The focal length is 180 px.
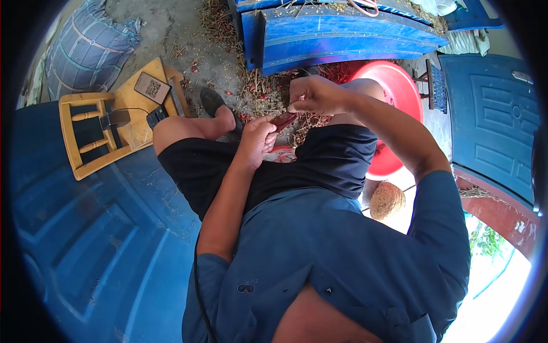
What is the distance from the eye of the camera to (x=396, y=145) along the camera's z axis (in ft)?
0.90

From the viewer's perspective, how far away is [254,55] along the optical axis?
1.390 ft

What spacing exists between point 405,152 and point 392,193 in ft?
2.84

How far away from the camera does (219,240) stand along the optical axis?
0.33 metres

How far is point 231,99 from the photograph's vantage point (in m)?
0.80

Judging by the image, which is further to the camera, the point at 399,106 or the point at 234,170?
the point at 399,106

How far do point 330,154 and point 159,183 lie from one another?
71.7cm

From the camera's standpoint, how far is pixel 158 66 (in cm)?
43.1

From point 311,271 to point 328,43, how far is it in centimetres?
55.2

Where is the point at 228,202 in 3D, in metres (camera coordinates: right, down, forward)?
(-0.105, 0.068, 0.354)

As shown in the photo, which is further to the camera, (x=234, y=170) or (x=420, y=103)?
(x=420, y=103)

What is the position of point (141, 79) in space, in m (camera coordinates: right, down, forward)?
(-0.495, -0.325, 0.420)

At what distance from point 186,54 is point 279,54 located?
619 mm

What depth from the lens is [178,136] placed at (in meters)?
0.34

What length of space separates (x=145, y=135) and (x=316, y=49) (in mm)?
646

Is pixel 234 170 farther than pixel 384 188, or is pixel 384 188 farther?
pixel 384 188

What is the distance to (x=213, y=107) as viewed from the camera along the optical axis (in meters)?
0.75

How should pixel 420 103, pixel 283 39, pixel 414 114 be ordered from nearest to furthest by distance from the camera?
pixel 283 39 < pixel 420 103 < pixel 414 114

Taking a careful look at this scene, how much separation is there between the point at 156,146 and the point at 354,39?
24.50 inches

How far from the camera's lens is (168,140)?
33.1cm

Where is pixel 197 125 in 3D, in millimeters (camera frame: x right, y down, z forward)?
(-215, -117, 419)

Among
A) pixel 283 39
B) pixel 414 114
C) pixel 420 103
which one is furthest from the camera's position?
pixel 414 114

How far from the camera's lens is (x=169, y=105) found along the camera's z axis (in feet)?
1.58
